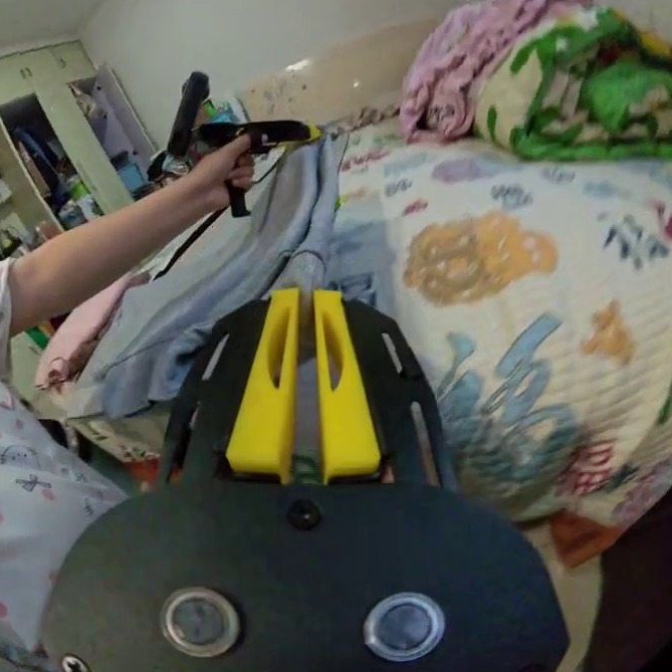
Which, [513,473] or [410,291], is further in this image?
[410,291]

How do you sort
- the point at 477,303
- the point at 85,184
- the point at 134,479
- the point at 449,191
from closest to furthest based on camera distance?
the point at 477,303 < the point at 449,191 < the point at 134,479 < the point at 85,184

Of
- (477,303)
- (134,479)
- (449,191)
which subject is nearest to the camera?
(477,303)

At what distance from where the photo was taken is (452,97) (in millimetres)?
641

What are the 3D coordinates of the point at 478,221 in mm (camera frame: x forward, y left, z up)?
(378, -219, 165)

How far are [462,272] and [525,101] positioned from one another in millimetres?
515

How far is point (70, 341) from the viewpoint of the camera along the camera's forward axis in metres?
0.537

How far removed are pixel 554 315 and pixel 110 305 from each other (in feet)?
3.081

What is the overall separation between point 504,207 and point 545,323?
24.2 cm

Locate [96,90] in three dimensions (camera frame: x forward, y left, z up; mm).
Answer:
(1598, 2587, 2603)

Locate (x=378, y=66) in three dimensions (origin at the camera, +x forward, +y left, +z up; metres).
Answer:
(1.560, -0.388, 2.044)

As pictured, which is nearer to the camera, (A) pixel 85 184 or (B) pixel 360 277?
(B) pixel 360 277

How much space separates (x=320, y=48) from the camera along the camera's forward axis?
1512 millimetres

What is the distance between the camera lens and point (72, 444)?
0.583 m

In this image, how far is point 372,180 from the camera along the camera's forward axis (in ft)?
2.149

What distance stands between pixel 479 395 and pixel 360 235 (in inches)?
13.15

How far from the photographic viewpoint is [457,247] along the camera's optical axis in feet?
1.177

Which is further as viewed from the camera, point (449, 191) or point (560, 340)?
point (449, 191)

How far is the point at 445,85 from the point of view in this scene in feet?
2.094

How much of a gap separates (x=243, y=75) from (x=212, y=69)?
0.318 m

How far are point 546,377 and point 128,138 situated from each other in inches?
145.44

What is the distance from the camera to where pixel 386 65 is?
5.072ft

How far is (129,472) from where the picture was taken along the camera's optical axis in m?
0.773
